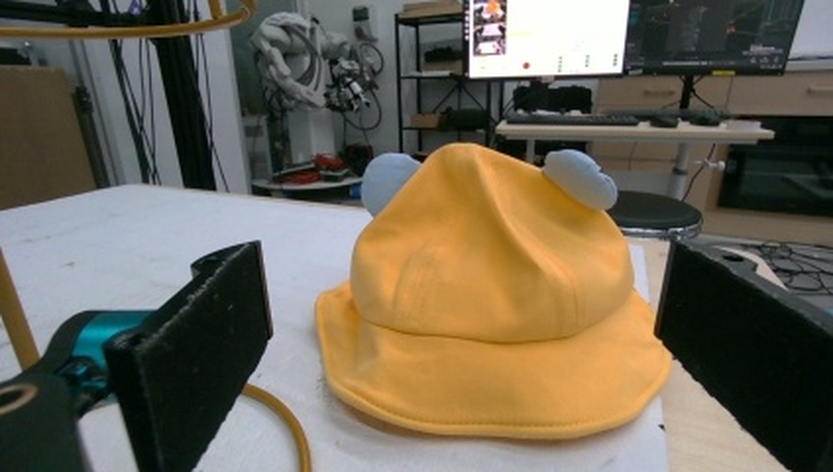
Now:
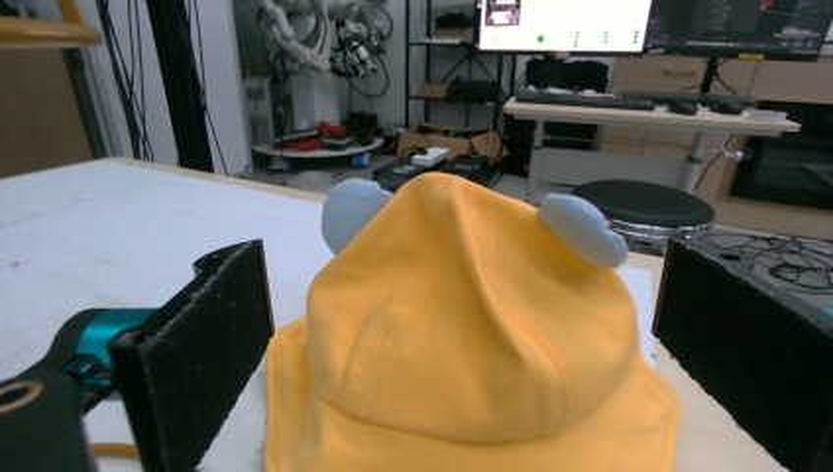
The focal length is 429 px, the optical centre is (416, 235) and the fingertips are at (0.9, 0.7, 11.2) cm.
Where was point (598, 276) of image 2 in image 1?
[594, 220]
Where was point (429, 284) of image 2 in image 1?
[457, 231]
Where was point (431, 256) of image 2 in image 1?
[457, 210]
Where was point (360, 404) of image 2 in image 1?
[409, 320]
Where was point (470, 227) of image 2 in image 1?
[490, 181]
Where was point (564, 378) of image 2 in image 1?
[575, 286]
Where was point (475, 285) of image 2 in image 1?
[497, 223]
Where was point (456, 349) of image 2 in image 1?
[485, 272]
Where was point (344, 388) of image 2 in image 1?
[395, 311]
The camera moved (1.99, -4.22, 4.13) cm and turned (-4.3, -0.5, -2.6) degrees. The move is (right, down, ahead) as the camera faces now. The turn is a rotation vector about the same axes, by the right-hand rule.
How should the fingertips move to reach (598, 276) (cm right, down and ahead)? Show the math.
Same point in image 1: (594, 220)
Lens distortion: small
Corrected for the turn = (594, 220) rotated by (4.3, 0.5, 2.6) degrees = (601, 196)
Parallax in y = 196 - 276 = -80 px
Pixels from centre = 196 - 235 = -39 px
Depth = (focal length × move down - pixels from centre × move ahead) / parallax = (429 × (-4.22) - (-39) × 4.13) / (-80) = (-1810.38 - (-161.07)) / (-80) = -1649.31 / (-80) = 20.6 cm
Right of the camera = (x - centre x) × depth / focal length = (598 - 416) × 20.6 / 429 = 8.7 cm
Down from the camera = (y - centre y) × depth / focal length = (276 - 235) × 20.6 / 429 = 2.0 cm
Offset = (right, down, depth) - fingertips = (8.7, 2.0, 20.6) - (0.9, 0.7, 11.2) = (7.8, 1.3, 9.4) cm
Between the fingers? no
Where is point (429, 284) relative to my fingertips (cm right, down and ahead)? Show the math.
Same point in image 1: (457, 231)
Lens distortion: small
Corrected for the turn = (457, 231) rotated by (4.3, 0.5, 2.6) degrees = (462, 201)
Parallax in y = 201 - 284 = -83 px
Pixels from centre = 201 - 235 = -34 px
Depth = (focal length × move down - pixels from centre × move ahead) / parallax = (429 × (-4.22) - (-34) × 4.13) / (-83) = (-1810.38 - (-140.42)) / (-83) = -1669.96 / (-83) = 20.1 cm
Right of the camera = (x - centre x) × depth / focal length = (429 - 416) × 20.1 / 429 = 0.6 cm
Down from the camera = (y - centre y) × depth / focal length = (284 - 235) × 20.1 / 429 = 2.3 cm
Offset = (right, down, depth) - fingertips = (0.6, 2.3, 20.1) - (0.9, 0.7, 11.2) = (-0.3, 1.6, 8.9) cm
Between the fingers? no
